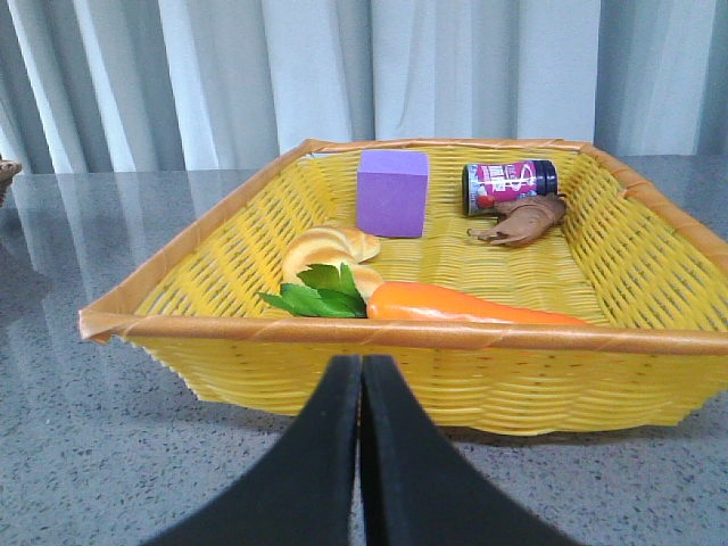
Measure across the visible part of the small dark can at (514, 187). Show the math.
Actual size ≈ 8.2 cm
Endpoints: (462, 191), (557, 184)
Size in pixels = sqrt((557 - 462)^2 + (191 - 184)^2) = 95 px
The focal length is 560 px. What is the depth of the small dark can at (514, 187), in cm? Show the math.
Distance = focal length * actual size / size in pixels = 560 * 8.2 / 95 = 48.3 cm
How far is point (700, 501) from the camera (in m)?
0.23
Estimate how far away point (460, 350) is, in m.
0.21
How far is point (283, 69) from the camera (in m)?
0.71
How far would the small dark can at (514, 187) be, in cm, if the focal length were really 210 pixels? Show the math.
Distance = focal length * actual size / size in pixels = 210 * 8.2 / 95 = 18.1 cm
